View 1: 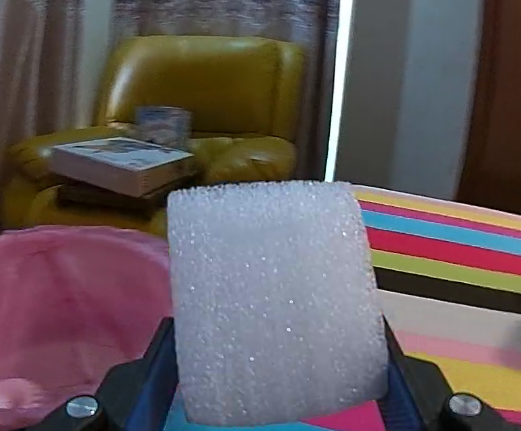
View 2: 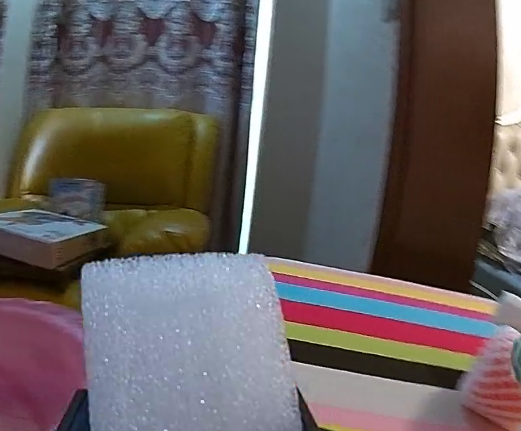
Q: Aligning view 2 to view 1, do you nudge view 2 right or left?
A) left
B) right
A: B
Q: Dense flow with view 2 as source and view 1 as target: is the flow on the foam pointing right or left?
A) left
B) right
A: B
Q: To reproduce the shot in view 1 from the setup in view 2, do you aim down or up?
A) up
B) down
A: B
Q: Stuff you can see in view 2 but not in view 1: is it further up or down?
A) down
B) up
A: B
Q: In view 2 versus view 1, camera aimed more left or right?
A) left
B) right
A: B
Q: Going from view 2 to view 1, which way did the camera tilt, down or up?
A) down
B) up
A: A
